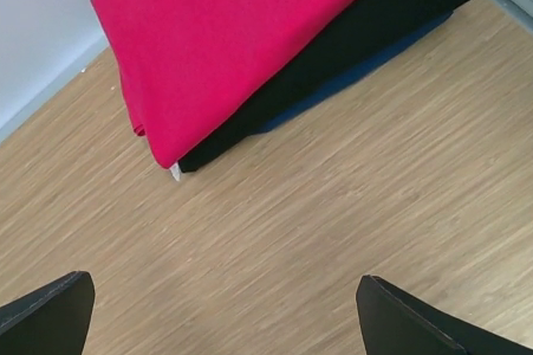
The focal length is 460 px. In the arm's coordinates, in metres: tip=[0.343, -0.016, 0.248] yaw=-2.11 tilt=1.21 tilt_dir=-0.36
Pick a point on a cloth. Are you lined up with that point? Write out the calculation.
Cloth: at (202, 25)
Spot straight below the gripper: (353, 337)
Gap right in the image ≈ -0.090 m
Gap up in the image ≈ 0.248 m
Image right, in the arm's axes = (cos(yaw), sin(yaw)) = (cos(-2.11), sin(-2.11)) = (-0.513, -0.858)
Image up, in the arm's axes = (-sin(yaw), cos(yaw)) = (0.858, -0.513)
Move = gap right · image right + gap up · image up = -0.090 · (-0.513, -0.858) + 0.248 · (0.858, -0.513) = (0.259, -0.050) m
Target = tip + move = (0.343, -0.016) + (0.259, -0.050) = (0.602, -0.066) m
Distance to move = √(0.259² + (-0.050)²) = 0.264 m
Lined up (within 0.02 m)? 0.264 ≥ 0.02, so no
